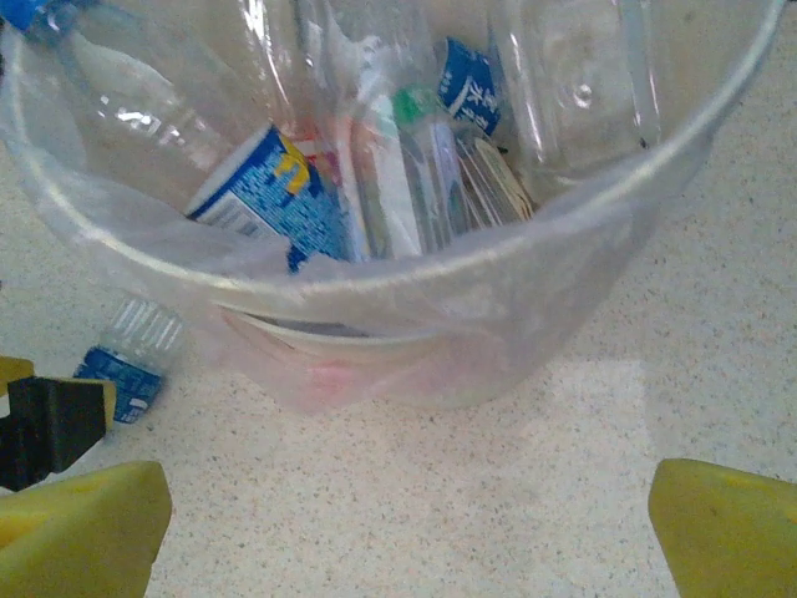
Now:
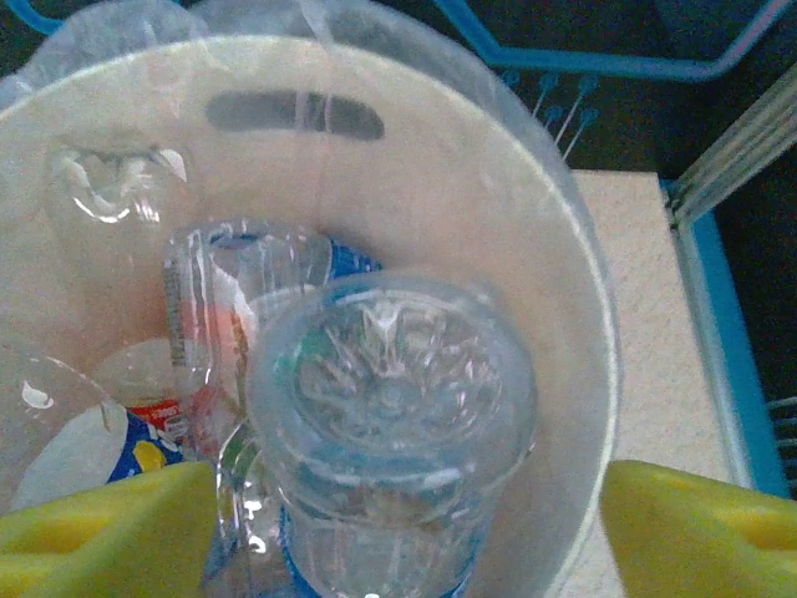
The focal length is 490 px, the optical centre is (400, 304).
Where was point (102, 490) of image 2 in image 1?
on the gripper
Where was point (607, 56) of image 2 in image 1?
out of view
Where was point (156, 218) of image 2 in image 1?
out of view
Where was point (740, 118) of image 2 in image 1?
out of view
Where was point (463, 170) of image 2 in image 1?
out of view
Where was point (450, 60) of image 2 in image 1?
out of view
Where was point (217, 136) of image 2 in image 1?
out of view
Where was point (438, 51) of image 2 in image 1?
out of view
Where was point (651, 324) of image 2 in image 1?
out of view
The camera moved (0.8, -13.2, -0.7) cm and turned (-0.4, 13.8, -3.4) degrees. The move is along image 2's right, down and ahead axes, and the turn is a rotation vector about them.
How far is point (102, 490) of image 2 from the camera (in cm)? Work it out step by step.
Same point in image 1: it moves with the camera, so can't triangulate
Estimated depth ≈ 7.6 cm
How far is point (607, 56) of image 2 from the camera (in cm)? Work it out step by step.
Same point in image 1: out of view, so can't triangulate
Estimated depth ≈ 42.2 cm
